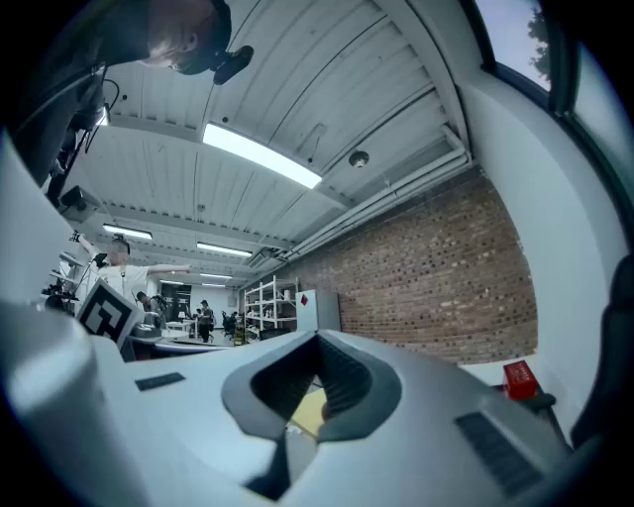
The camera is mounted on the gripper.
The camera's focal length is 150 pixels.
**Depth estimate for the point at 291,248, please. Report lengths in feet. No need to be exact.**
11 feet

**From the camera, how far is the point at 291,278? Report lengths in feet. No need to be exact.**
12 feet

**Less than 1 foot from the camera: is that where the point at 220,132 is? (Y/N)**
N

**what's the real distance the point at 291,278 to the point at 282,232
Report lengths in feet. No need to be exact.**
4 feet

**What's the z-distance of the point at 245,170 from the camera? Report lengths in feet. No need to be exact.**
5 feet

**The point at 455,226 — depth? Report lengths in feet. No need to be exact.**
4 feet

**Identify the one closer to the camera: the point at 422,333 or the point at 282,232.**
the point at 422,333

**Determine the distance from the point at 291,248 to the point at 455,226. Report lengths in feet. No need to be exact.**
10 feet

